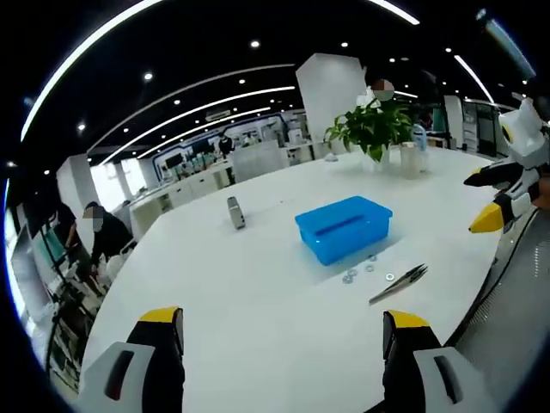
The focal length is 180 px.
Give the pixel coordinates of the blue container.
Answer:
[344, 227]

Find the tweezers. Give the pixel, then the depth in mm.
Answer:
(400, 282), 227 mm

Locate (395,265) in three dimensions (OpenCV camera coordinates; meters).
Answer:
(0.182, 0.068, 0.260)

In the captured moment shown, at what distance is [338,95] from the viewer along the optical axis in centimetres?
245.2

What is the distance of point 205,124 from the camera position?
14.322ft

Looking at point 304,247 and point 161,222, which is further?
point 161,222

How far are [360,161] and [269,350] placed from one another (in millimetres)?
1016

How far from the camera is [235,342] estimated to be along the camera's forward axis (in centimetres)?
20.7

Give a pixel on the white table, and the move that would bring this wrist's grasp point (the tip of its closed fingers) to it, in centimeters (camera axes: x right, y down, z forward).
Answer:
[259,293], offset (-4.9, 5.5, 16.8)

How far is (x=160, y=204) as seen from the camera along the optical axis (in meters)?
2.816

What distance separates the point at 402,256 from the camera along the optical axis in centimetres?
27.2

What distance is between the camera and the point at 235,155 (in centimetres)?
151.0

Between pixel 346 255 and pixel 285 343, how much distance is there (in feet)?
0.612

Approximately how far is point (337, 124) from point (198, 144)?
4966mm

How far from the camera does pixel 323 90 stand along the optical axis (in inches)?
100.80

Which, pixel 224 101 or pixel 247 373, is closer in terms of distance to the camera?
pixel 247 373

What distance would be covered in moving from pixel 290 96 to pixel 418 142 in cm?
512.8

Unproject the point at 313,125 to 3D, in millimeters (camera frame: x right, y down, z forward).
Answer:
(545, -2027, 3298)

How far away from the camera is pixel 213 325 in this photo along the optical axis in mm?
237

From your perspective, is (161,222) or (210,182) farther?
(210,182)
